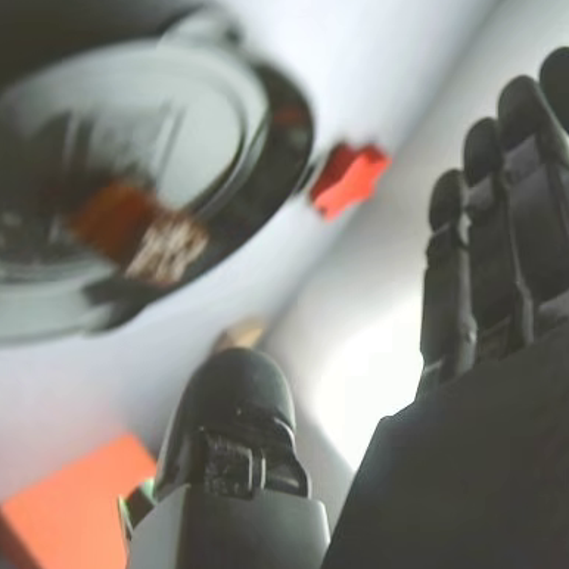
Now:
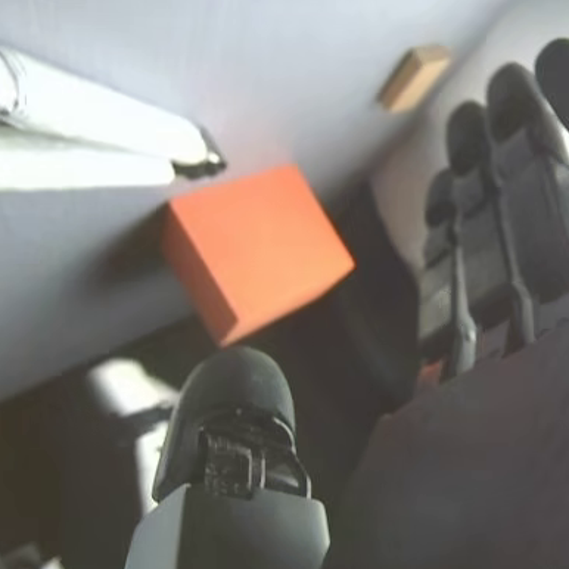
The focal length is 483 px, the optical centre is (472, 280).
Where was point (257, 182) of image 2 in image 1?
[89, 459]
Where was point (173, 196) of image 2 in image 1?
[2, 500]
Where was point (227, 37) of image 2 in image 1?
[35, 390]
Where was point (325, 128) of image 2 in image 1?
[154, 398]
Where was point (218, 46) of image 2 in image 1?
[27, 397]
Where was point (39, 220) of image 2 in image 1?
out of view
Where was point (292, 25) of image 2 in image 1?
[97, 360]
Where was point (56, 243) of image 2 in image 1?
out of view
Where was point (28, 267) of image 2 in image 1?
out of view
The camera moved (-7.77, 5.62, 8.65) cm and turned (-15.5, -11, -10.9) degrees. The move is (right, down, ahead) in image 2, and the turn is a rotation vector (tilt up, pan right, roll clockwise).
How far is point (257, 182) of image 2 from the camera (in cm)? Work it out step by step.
Match in image 1: (89, 459)
Lens distortion: small
With the camera's turn undone = (89, 459) rotated by (15.5, 11, 10.9) degrees = (222, 254)
Parallax in y = 254 − 182 = 72 px
Pixels from centre = 254 − 280 = -26 px
Depth = (focal length × move down − pixels from centre × move ahead) ÷ parallax = (483 × 5.62 − (-26) × 8.65) ÷ 72 = (2714.46 − (-224.9)) ÷ 72 = 2939.36 ÷ 72 = 40.8 cm
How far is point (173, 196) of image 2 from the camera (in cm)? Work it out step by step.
Match in image 1: (2, 500)
Lens distortion: too large to triangulate
Depth by eye ≈ 36.3 cm
